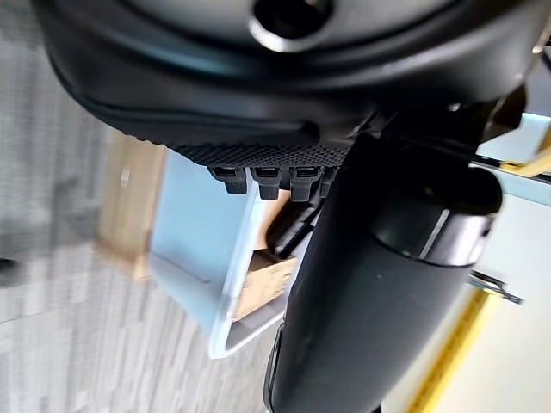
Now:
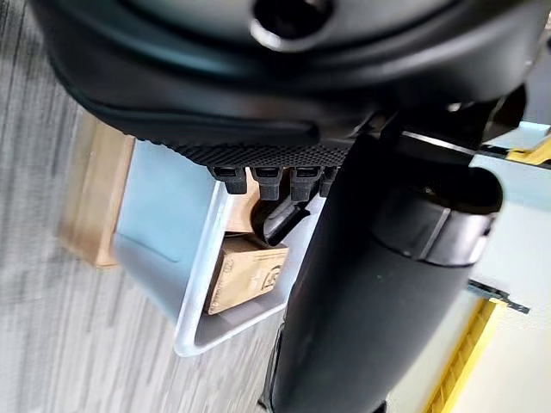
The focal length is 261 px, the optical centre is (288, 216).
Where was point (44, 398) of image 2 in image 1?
[87, 383]
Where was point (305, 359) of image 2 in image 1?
on the gripper
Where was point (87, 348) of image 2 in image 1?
[122, 340]
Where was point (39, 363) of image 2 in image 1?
[83, 355]
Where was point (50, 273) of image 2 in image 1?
[91, 280]
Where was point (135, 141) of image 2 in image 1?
[163, 170]
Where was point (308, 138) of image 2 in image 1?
on the gripper
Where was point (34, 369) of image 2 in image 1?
[79, 360]
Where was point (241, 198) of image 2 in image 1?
[258, 222]
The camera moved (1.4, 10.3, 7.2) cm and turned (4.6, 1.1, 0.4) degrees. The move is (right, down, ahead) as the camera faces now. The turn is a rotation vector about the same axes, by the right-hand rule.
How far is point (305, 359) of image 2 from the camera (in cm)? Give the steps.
Match in image 1: it moves with the camera, so can't triangulate
Depth by eye: about 6.9 cm
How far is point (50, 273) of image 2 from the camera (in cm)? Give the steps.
Match in image 1: (91, 280)
Lens distortion: small
Without the rotation = (91, 280) rotated by (-4.6, -1.1, -0.4) degrees = (79, 305)
Shift in y = 305 - 273 = 32 px
Pixels from centre = 305 - 216 = 89 px
Depth = (focal length * move down - pixels from centre * move ahead) / shift = (261 * 10.3 - 89 * 7.2) / 32 = (2688.3 - 640.8) / 32 = 2047.5 / 32 = 64.0 cm
